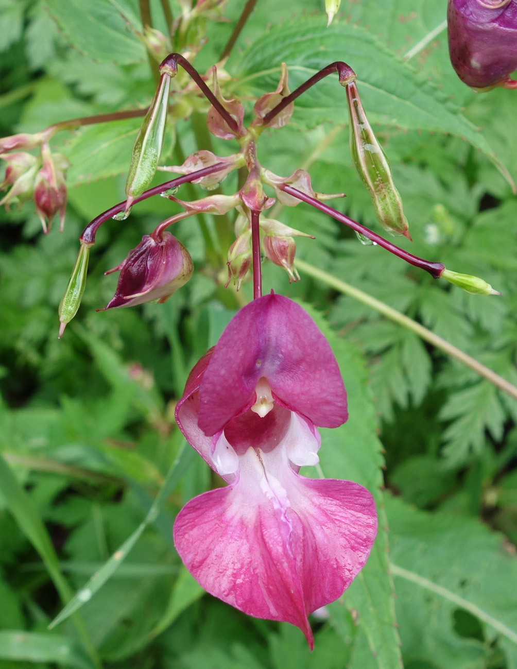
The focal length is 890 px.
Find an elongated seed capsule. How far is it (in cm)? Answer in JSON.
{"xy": [374, 168], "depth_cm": 9.9}
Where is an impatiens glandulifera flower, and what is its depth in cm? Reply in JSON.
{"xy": [262, 462], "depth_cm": 10.8}
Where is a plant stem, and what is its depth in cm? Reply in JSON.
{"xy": [368, 233], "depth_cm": 9.9}
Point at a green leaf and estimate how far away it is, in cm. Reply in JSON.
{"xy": [373, 73], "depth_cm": 13.2}
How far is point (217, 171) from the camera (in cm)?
10.9
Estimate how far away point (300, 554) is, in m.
0.102
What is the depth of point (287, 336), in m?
0.098
